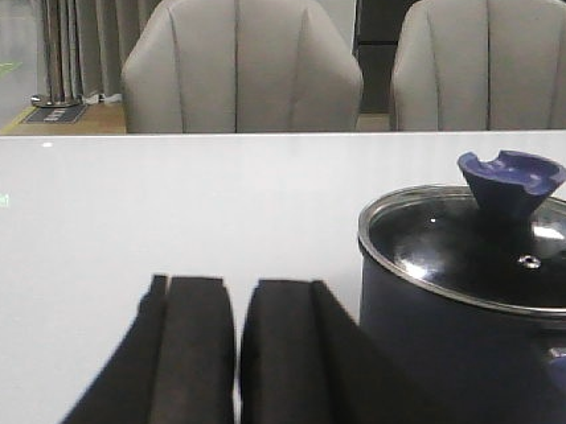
Operator: How far into the scene is the surface at (28,279), counting from the camera? Round it.
Robot: 52 cm
Operator: Tell me how far into the scene the pot @ (483,345) sits, measured from the camera. Round it.
Robot: 35 cm
Operator: Which is farther from the spot the photo was taken from, the surface at (154,422) or the surface at (366,313)?
Robot: the surface at (366,313)
Operator: Give the depth of the surface at (512,102) relative to the camera. Round it.
Robot: 138 cm
